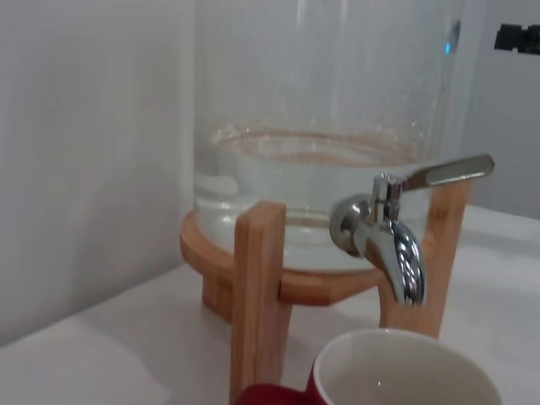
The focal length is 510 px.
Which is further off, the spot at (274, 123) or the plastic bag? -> plastic bag not visible
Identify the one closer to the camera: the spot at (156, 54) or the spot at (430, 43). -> the spot at (430, 43)
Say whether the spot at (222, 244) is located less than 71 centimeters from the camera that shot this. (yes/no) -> yes
